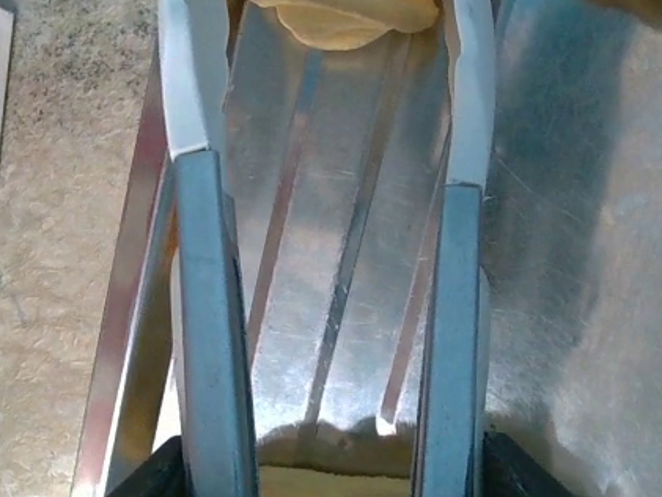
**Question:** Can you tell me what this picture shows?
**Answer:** A close-up view looks down between two blue-grey gripper fingers with pale tips at a shiny ridged metal surface, with a smooth tan object near the top and a speckled beige surface to the left.

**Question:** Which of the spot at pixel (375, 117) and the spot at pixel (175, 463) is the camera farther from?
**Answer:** the spot at pixel (375, 117)

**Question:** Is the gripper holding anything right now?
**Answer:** Nothing clearly visible

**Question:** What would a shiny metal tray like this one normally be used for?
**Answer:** A metal tray is normally used for holding, carrying or baking things.

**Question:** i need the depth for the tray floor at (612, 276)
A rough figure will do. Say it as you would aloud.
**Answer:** one hundred sixty-six millimetres

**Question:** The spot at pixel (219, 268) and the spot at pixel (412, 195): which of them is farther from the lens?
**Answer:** the spot at pixel (412, 195)

